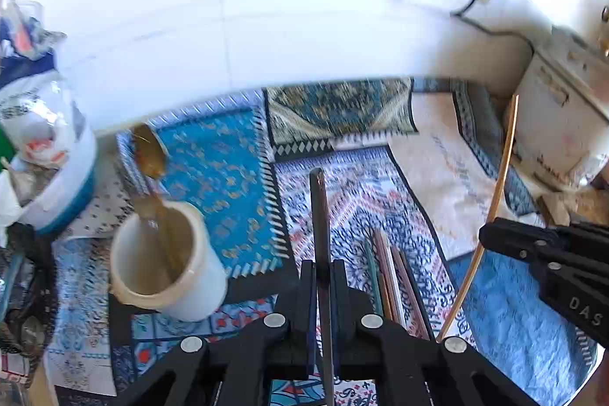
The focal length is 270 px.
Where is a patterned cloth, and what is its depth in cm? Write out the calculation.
Position in the image: (305, 115)
Edge pixels: (337, 81), (343, 138)
Size in the image = √((343 - 337)² + (138 - 81)²) = 57 px
True size ≈ 8.6 cm
Distance from the camera = focal length · true size / size in the image = 270 · 8.6 / 57 = 40.7 cm
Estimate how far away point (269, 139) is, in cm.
37.9
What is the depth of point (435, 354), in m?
0.06
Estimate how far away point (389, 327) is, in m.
0.07
